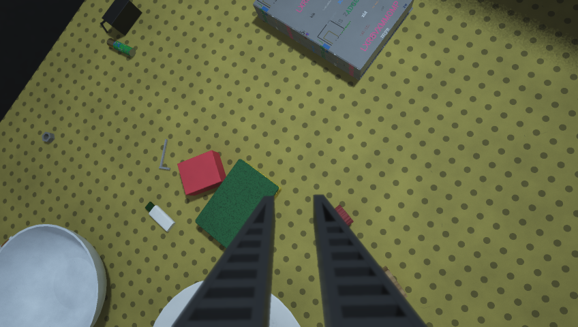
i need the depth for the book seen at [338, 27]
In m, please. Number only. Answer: 0.429
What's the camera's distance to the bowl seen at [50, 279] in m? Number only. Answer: 0.492
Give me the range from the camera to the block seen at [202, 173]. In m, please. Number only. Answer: 0.445
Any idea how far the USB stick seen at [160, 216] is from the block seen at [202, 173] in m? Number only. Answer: 0.099
